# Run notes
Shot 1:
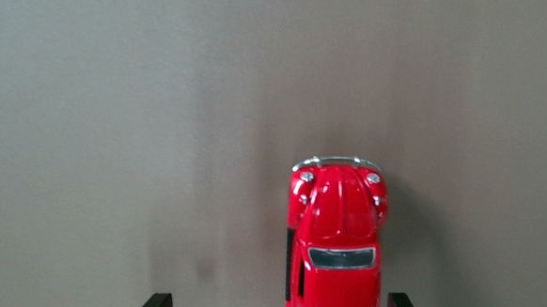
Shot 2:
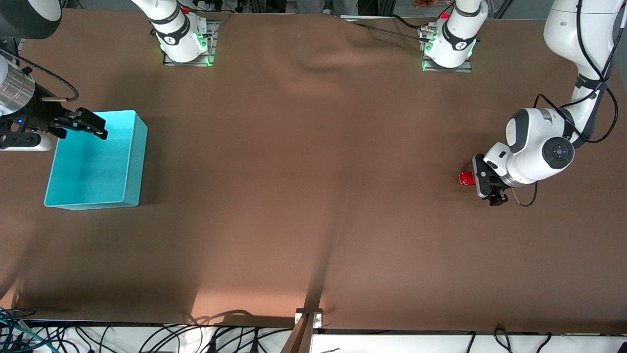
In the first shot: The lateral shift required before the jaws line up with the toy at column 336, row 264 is 2.3 cm right.
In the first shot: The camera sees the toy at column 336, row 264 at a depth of 14.1 cm.
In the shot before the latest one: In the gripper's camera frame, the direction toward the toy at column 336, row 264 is up.
